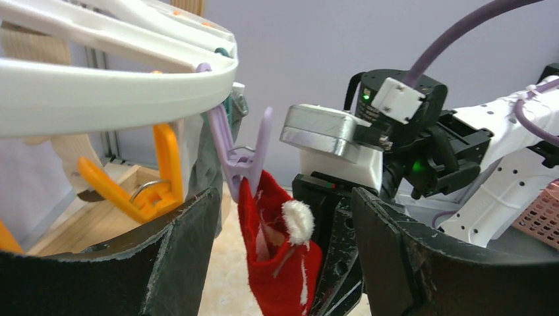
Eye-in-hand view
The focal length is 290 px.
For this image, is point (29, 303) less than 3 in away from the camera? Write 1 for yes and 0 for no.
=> 1
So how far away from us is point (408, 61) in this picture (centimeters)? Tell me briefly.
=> The camera is separated from point (408, 61) by 64 cm.
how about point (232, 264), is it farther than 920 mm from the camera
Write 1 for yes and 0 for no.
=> 0
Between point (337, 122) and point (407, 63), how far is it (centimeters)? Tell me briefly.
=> The 3D distance between point (407, 63) and point (337, 122) comes to 58 cm.
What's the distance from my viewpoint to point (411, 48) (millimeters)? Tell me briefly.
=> The distance between the lens and point (411, 48) is 628 mm.
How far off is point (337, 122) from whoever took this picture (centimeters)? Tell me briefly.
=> Point (337, 122) appears at a camera distance of 16 cm.
